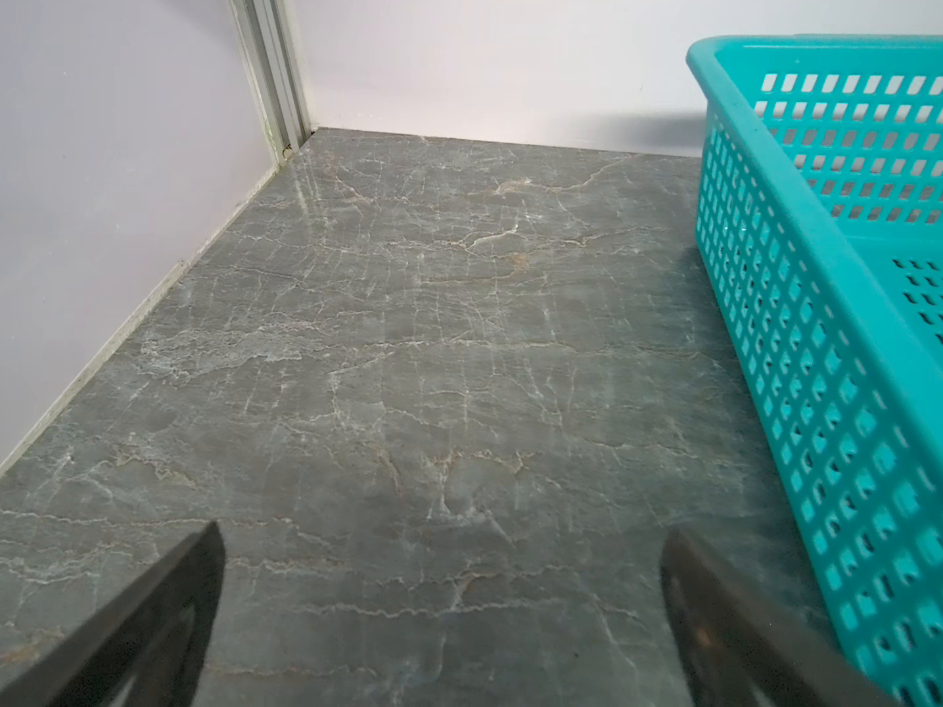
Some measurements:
Query: How much more must the gripper move forward for its fingers to be level with the teal basket near x=874, y=207, in inches? Number only.
Result: 8
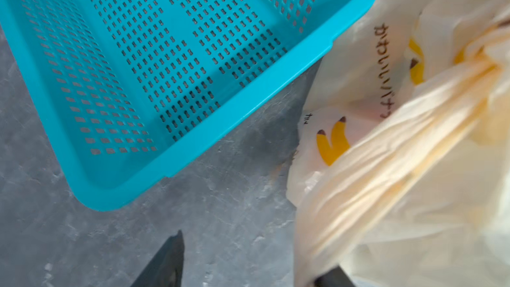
Query: How much more must the gripper move forward for its fingers to be level with the teal basket near x=161, y=29, in inches? Number only.
Result: 10
